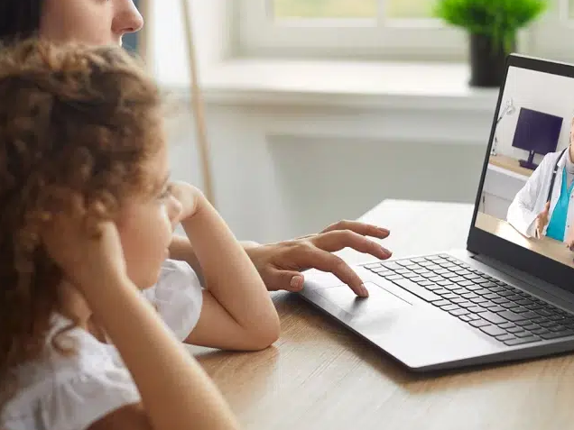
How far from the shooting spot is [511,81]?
1.18 meters

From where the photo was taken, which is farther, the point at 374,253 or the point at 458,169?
the point at 458,169

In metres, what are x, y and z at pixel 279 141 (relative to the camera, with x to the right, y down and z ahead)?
(-0.02, -0.16, 2.29)

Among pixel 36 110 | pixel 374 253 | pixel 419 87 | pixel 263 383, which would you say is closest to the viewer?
pixel 36 110

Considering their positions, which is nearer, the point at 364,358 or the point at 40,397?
the point at 40,397

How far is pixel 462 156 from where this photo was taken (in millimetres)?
2217

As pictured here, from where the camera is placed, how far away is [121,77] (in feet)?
2.39

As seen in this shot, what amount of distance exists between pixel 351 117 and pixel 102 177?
4.96 feet

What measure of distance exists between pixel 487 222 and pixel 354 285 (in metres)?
0.22

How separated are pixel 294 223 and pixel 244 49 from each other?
47cm

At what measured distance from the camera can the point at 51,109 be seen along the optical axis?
694 mm

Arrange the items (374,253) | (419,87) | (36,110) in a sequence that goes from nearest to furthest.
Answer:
(36,110) < (374,253) < (419,87)

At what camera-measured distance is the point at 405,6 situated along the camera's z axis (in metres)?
2.43

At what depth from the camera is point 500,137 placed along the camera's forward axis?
3.88ft

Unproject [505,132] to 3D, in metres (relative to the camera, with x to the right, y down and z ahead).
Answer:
(0.25, -0.09, 1.17)

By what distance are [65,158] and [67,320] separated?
14cm

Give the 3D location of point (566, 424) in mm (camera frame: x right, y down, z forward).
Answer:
(214, 160, 792)

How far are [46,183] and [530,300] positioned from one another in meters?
0.55

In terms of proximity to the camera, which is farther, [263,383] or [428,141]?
[428,141]

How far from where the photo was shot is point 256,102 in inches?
86.5

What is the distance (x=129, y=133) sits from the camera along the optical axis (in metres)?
0.71

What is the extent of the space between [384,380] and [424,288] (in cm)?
23

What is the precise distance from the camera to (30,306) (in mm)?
701
